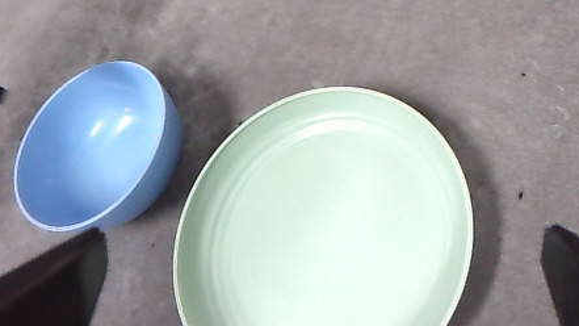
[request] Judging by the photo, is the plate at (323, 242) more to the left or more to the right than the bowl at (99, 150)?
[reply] right
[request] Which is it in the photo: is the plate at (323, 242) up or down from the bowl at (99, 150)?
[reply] down
